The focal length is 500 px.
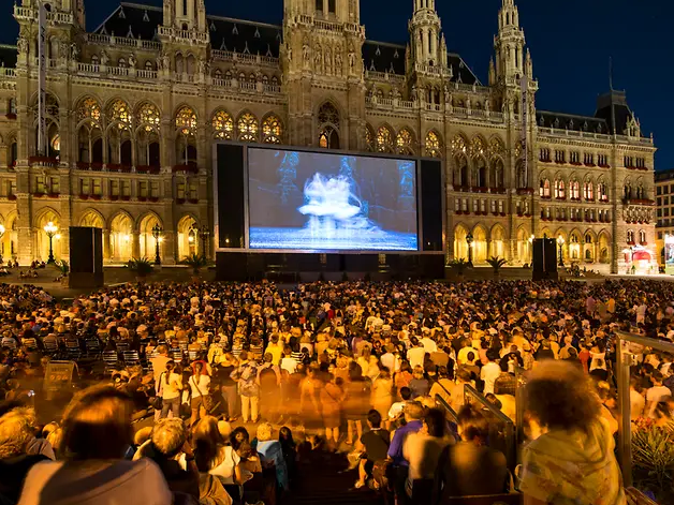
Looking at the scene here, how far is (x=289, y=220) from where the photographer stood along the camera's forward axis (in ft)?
115

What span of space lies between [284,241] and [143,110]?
869 inches

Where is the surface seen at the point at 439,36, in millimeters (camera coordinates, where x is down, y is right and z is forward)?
(-25318, 12050, 56744)

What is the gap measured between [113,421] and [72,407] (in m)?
0.23

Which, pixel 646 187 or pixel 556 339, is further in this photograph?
pixel 646 187

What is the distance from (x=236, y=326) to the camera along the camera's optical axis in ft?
45.6

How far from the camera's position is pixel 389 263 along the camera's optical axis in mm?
39059

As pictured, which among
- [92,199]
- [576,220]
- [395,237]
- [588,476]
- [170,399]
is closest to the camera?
[588,476]

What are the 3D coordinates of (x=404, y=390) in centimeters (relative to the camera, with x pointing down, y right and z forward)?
(159, 78, 573)

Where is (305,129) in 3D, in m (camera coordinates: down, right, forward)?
(-11.82, -2.97, 47.38)

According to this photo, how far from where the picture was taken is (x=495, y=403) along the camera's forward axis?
209 inches

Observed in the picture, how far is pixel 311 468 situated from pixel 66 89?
46174 mm

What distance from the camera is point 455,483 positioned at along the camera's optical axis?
3.50 meters

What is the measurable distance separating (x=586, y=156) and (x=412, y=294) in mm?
53001

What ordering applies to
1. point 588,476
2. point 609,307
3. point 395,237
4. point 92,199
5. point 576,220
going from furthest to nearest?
point 576,220 → point 92,199 → point 395,237 → point 609,307 → point 588,476

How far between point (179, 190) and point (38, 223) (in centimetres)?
1152

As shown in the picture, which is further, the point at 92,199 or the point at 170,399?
the point at 92,199

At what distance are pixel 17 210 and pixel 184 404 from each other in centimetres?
4268

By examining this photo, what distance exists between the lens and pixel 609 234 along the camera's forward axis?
207 feet

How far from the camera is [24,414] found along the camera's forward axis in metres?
3.46

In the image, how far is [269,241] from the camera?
34528 millimetres

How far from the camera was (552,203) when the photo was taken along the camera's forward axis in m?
60.3

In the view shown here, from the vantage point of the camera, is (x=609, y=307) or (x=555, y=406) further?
(x=609, y=307)
